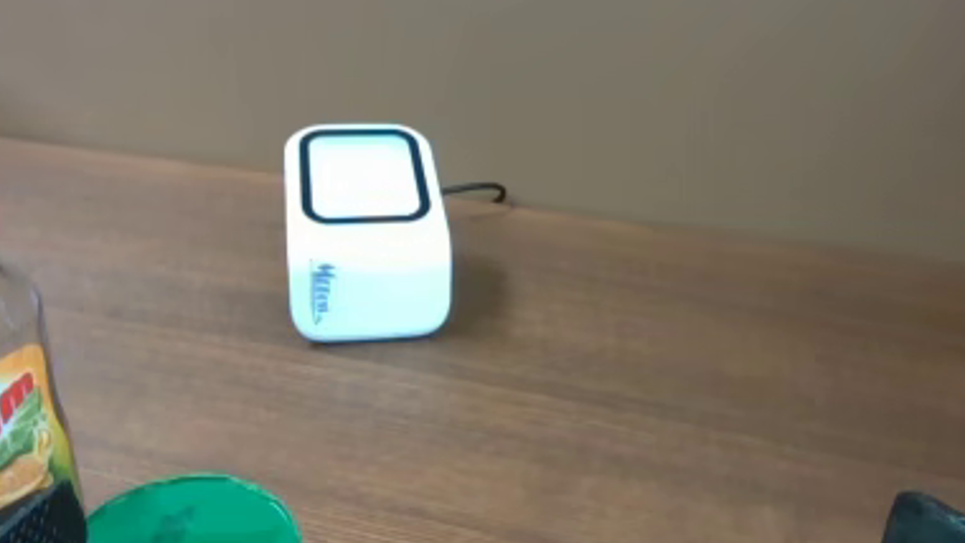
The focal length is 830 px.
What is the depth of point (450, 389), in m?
0.43
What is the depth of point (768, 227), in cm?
61.2
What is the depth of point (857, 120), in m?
0.57
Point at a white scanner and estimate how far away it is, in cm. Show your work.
Position in the image: (369, 234)
Opposite edges: (287, 235), (447, 229)
Size in pixels = sqrt((447 - 287)**2 + (235 - 229)**2) = 160 px
Physical size ~ 8.6 cm
Depth = focal length * physical size / size in pixels = 830 * 8.6 / 160 = 44.6 cm
